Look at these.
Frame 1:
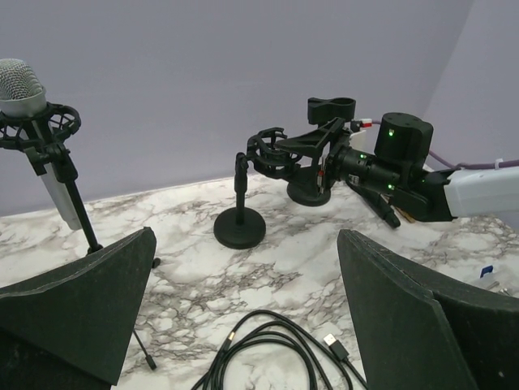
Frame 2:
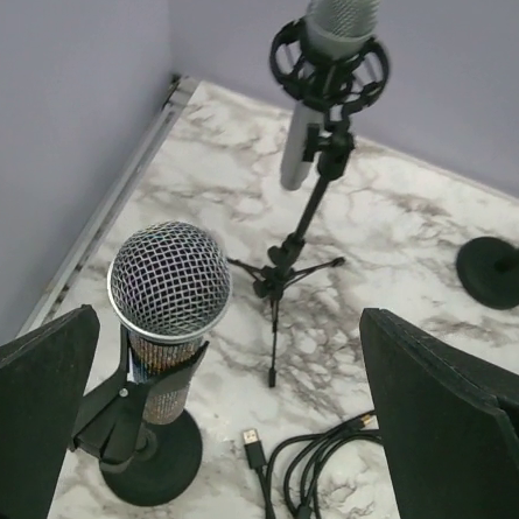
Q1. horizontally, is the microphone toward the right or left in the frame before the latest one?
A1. Left.

